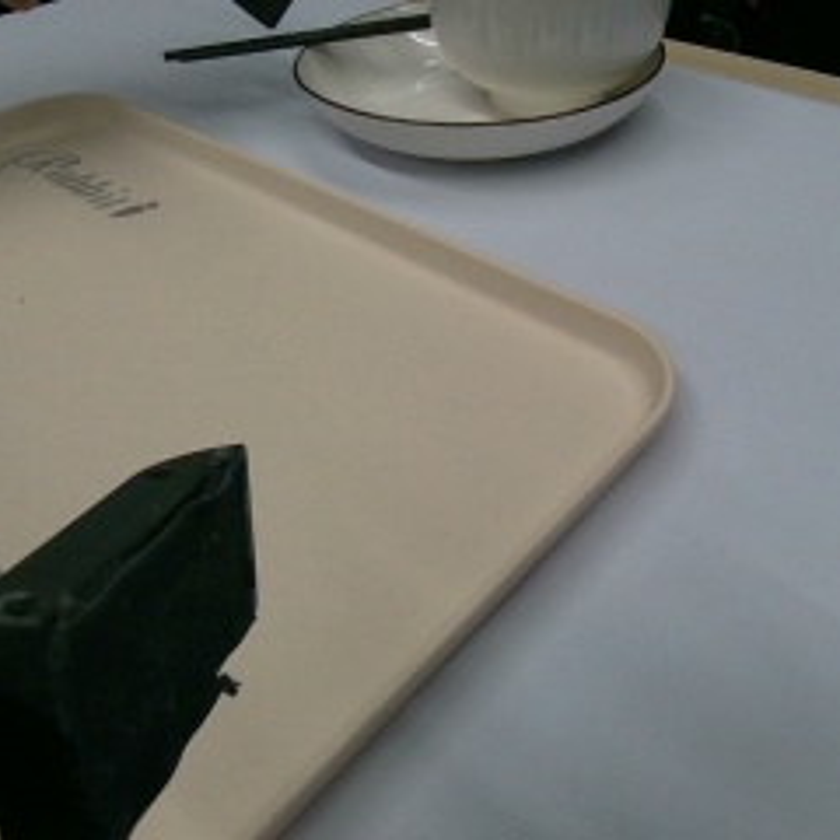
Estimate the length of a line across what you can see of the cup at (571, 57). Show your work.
Actual size ~ 9.2 cm
Opposite edges: (446, 57), (649, 57)
Size in pixels = 649 - 446 = 203 px
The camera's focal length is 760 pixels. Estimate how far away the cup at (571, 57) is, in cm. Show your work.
Distance = focal length * actual size / size in pixels = 760 * 9.2 / 203 = 34.4 cm
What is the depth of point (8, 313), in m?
0.279
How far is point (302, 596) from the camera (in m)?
0.190
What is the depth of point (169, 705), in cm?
7.2
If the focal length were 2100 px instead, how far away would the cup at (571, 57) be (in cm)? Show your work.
Distance = focal length * actual size / size in pixels = 2100 * 9.2 / 203 = 95.2 cm
